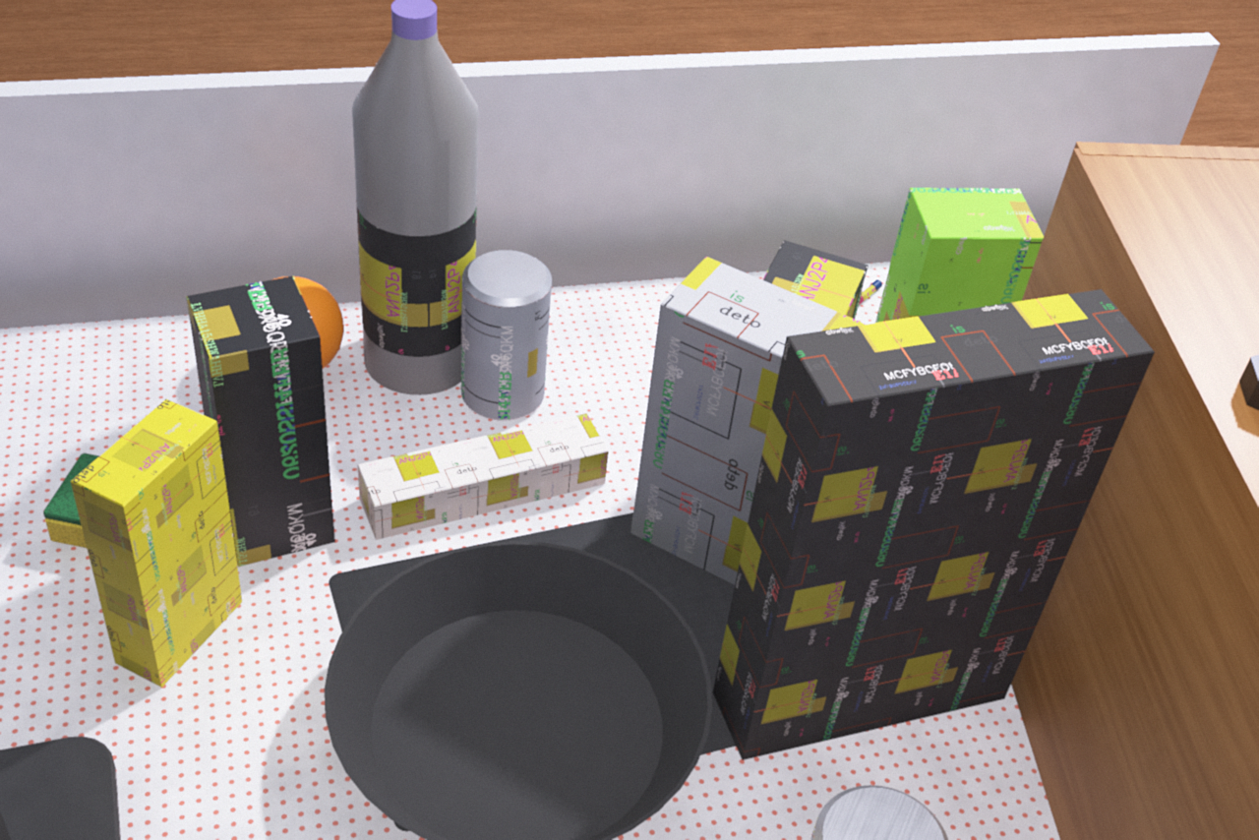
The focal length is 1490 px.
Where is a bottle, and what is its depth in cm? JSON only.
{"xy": [414, 206], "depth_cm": 105.1}
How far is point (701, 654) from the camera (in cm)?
95.5
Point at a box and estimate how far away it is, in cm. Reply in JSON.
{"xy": [267, 414], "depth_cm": 95.0}
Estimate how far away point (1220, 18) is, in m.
3.111
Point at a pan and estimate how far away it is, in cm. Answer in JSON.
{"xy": [517, 696], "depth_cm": 96.9}
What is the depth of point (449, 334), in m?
1.145
